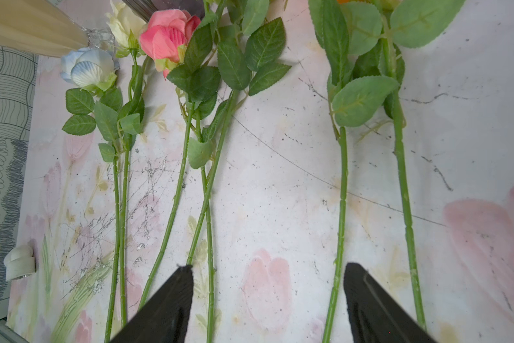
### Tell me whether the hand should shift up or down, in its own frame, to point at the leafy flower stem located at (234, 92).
Up.

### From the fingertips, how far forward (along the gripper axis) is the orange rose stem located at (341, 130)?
Approximately 106 millimeters.

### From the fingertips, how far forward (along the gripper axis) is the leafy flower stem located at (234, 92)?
Approximately 182 millimeters.

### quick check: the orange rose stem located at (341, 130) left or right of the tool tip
Right.

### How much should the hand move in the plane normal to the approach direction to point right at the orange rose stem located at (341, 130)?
60 millimeters right and 23 millimeters up.

